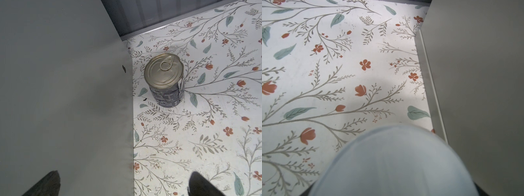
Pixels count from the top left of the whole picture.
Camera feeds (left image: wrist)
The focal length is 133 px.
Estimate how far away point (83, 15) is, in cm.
20.4
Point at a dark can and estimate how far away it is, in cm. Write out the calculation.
Position in the image: (165, 78)
Edge pixels: (145, 80), (183, 79)
Apparent size = √((183 - 145)² + (80 - 79)²) = 38 px
Physical size ≈ 7.0 cm
Distance from the camera = focal length × physical size / apparent size = 133 × 7.0 / 38 = 24.5 cm
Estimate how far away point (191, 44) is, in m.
0.367
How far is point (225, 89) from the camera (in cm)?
29.6
